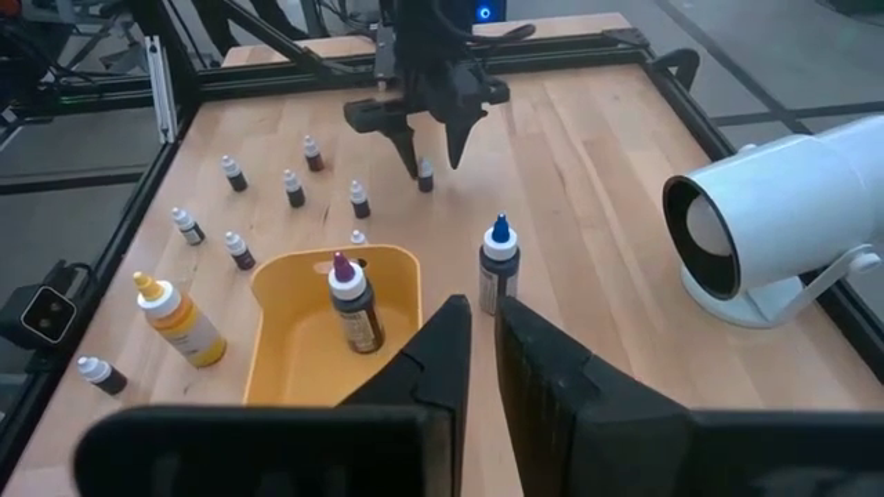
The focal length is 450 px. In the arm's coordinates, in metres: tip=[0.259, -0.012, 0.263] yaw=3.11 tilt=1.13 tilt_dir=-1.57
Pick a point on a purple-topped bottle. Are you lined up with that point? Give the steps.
Purple-topped bottle: pixel (348, 282)
Spot straight below the gripper: below the picture
Gap right in the picture ≈ -0.094 m
Gap up in the picture ≈ 0.159 m
Picture right, in the arm's axes = (cos(yaw), sin(yaw)) = (cos(3.11), sin(3.11)) = (-1.000, 0.032)
Picture up, in the arm's axes = (-sin(yaw), cos(yaw)) = (-0.032, -1.000)
Move = gap right · picture right + gap up · picture up = -0.094 · (-1.000, 0.032) + 0.159 · (-0.032, -1.000) = (0.089, -0.162) m
Goal = tip + move = (0.259, -0.012) + (0.089, -0.162) = (0.348, -0.174) m
Distance to move = √(0.089² + (-0.162)²) = 0.185 m
Lined up (within 0.02 m)? 0.185 ≥ 0.02, so no
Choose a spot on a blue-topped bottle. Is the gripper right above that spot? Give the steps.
Blue-topped bottle: pixel (499, 253)
Spot straight below the gripper: below the picture
Gap right in the picture ≈ 0.024 m
Gap up in the picture ≈ 0.190 m
Picture right, in the arm's axes = (cos(yaw), sin(yaw)) = (cos(3.11), sin(3.11)) = (-1.000, 0.032)
Picture up, in the arm's axes = (-sin(yaw), cos(yaw)) = (-0.032, -1.000)
Move = gap right · picture right + gap up · picture up = 0.024 · (-1.000, 0.032) + 0.190 · (-0.032, -1.000) = (-0.030, -0.189) m
Goal = tip + move = (0.259, -0.012) + (-0.030, -0.189) = (0.229, -0.201) m
Distance to move = √((-0.030)² + (-0.189)²) = 0.191 m
Lined up (within 0.02 m)? 0.191 ≥ 0.02, so no
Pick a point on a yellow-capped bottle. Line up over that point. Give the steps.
Yellow-capped bottle: pixel (176, 318)
Spot straight below the gripper: below the picture
Gap right in the picture ≈ -0.238 m
Gap up in the picture ≈ 0.145 m
Picture right, in the arm's axes = (cos(yaw), sin(yaw)) = (cos(3.11), sin(3.11)) = (-1.000, 0.032)
Picture up, in the arm's axes = (-sin(yaw), cos(yaw)) = (-0.032, -1.000)
Move = gap right · picture right + gap up · picture up = -0.238 · (-1.000, 0.032) + 0.145 · (-0.032, -1.000) = (0.233, -0.153) m
Goal = tip + move = (0.259, -0.012) + (0.233, -0.153) = (0.492, -0.165) m
Distance to move = √(0.233² + (-0.153)²) = 0.279 m
Lined up to begin with (within 0.02 m)? 0.279 ≥ 0.02, so no
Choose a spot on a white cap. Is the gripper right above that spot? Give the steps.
White cap: pixel (93, 367)
Spot straight below the gripper: below the picture
Gap right in the picture ≈ -0.319 m
Gap up in the picture ≈ 0.123 m
Picture right, in the arm's axes = (cos(yaw), sin(yaw)) = (cos(3.11), sin(3.11)) = (-1.000, 0.032)
Picture up, in the arm's axes = (-sin(yaw), cos(yaw)) = (-0.032, -1.000)
Move = gap right · picture right + gap up · picture up = -0.319 · (-1.000, 0.032) + 0.123 · (-0.032, -1.000) = (0.315, -0.133) m
Goal = tip + move = (0.259, -0.012) + (0.315, -0.133) = (0.574, -0.145) m
Distance to move = √(0.315² + (-0.133)²) = 0.342 m
Lined up (within 0.02 m)? 0.342 ≥ 0.02, so no
